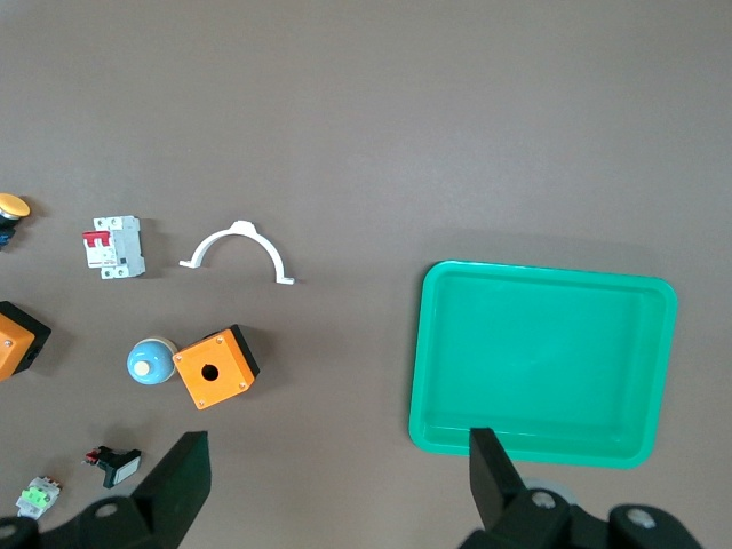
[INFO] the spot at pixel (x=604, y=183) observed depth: 23 in.
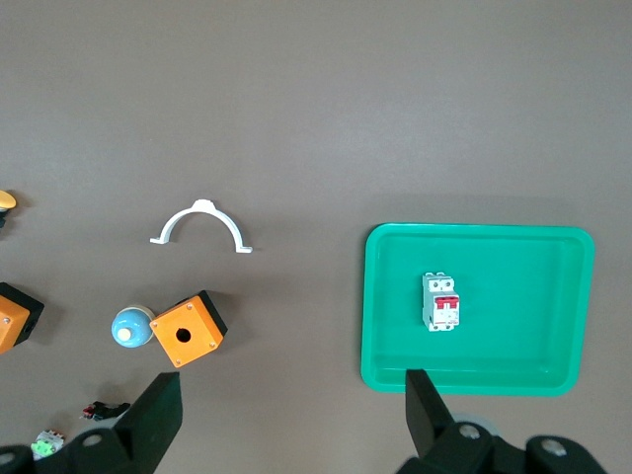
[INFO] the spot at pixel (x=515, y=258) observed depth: 23 in.
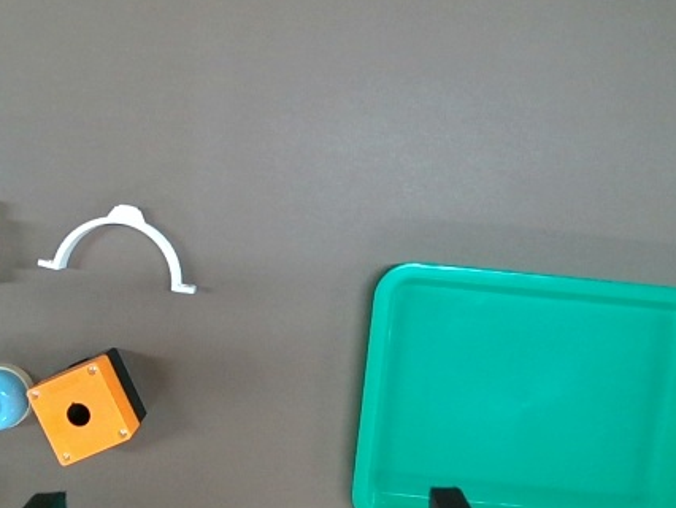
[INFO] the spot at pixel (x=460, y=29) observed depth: 23 in.
